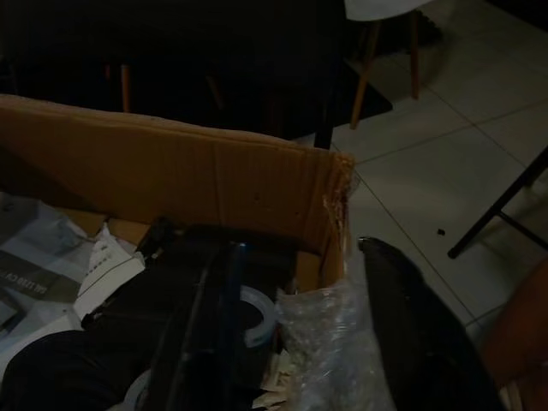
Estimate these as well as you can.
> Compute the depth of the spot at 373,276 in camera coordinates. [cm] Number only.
9.2
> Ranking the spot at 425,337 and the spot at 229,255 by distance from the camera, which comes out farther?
spot at 229,255
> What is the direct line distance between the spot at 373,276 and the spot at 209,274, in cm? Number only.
4.3
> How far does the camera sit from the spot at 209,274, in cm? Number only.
8.7
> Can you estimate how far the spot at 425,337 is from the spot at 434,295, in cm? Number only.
1.5
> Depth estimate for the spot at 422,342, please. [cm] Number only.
6.7
